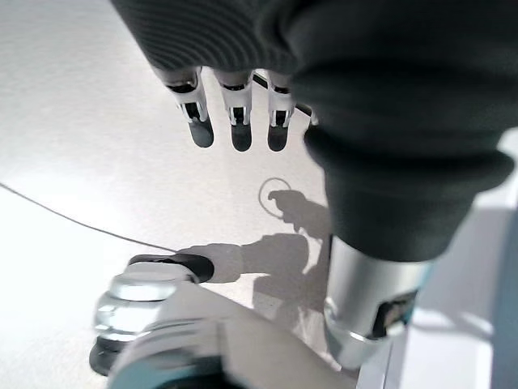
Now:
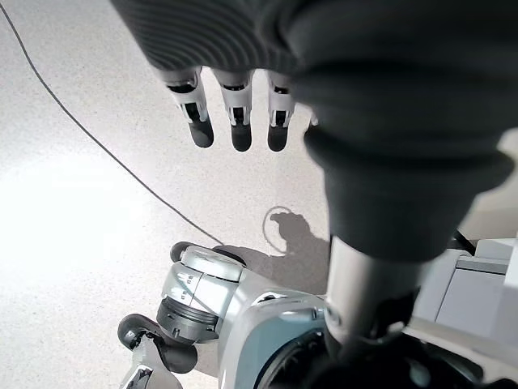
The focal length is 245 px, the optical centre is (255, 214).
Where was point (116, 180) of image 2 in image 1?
[45, 206]
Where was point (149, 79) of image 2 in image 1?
[53, 86]
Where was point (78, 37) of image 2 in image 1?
out of view
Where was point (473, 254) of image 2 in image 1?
hidden
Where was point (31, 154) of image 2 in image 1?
out of view
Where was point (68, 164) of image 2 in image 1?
out of view
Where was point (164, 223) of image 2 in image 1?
[112, 240]
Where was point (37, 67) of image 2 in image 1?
out of view
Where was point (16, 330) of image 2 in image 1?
out of view
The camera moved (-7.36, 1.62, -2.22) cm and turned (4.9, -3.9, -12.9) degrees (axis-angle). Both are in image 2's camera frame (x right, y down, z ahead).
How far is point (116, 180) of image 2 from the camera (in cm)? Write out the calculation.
Same point in image 1: (45, 206)
Lens distortion: small
Without the rotation = (45, 206) rotated by (-4.9, 3.9, 12.9) degrees = (78, 184)
Parallax in x = 78 - 116 = -38 px
Pixels from centre = 78 - 255 = -177 px
Depth = (focal length * move right - pixels from centre * move ahead) / parallax = (245 * (-7.36) - (-177) * (-2.22)) / (-38) = (-1803.2 - 392.94) / (-38) = -2196.14 / (-38) = 57.8 cm
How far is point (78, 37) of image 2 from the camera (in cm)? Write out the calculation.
Same point in image 1: out of view, so can't triangulate
Depth ~ 60.7 cm
